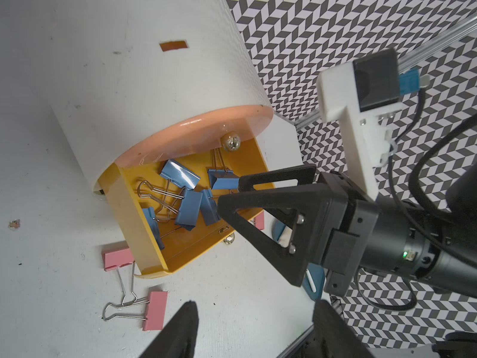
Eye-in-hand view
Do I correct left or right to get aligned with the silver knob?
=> left
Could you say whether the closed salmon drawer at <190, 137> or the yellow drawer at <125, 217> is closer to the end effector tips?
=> closed salmon drawer
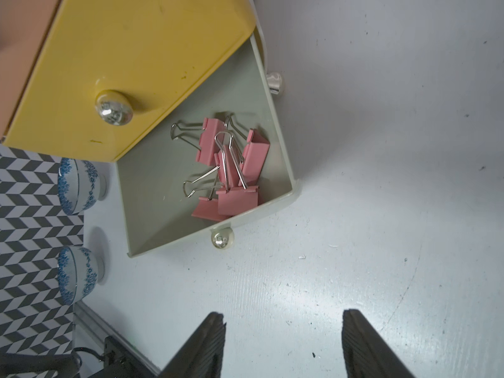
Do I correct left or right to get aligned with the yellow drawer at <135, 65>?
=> left
